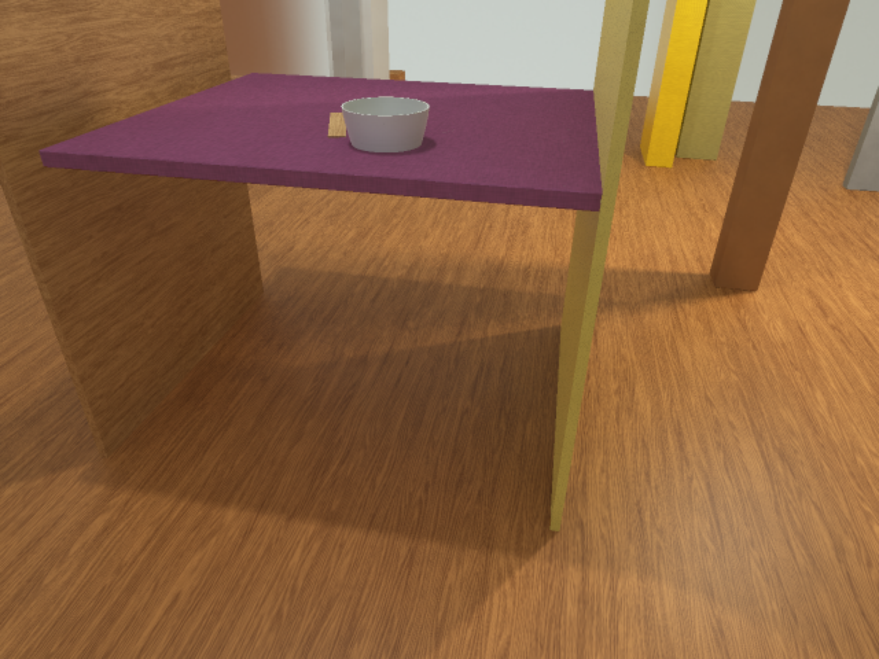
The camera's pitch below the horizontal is 32 degrees.
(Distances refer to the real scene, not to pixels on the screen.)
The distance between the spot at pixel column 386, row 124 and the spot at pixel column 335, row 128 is 20.5 centimetres.
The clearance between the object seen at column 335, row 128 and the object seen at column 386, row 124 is 2.0 centimetres.
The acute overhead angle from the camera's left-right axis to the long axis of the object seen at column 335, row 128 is 83 degrees.
